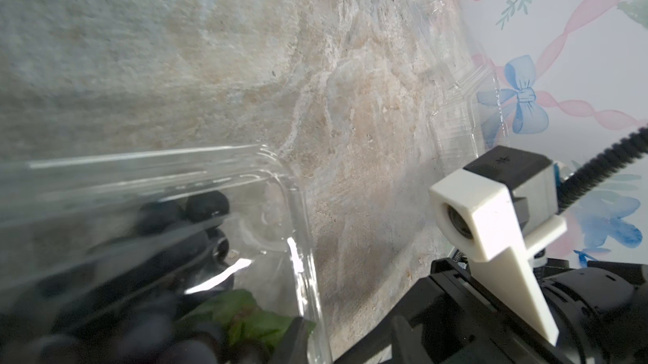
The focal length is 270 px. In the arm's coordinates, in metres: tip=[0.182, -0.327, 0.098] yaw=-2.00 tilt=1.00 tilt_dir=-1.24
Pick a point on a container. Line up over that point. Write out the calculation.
Container: at (102, 238)
Going straight down, the gripper lands at: (237, 287)
Gap right in the image ≈ -0.060 m
Gap up in the image ≈ 0.028 m
Image right, in the arm's axes = (cos(yaw), sin(yaw)) = (cos(-2.00), sin(-2.00)) = (-0.416, -0.909)
Image up, in the arm's axes = (-sin(yaw), cos(yaw)) = (0.909, -0.416)
Move = gap right × image right + gap up × image up = -0.060 × (-0.416, -0.909) + 0.028 × (0.909, -0.416) = (0.050, 0.043) m
Goal = tip + move = (0.182, -0.327) + (0.050, 0.043) = (0.232, -0.284) m
Length of the move = √(0.050² + 0.043²) = 0.066 m
Lined up before moving (within 0.02 m)? 0.066 ≥ 0.02, so no
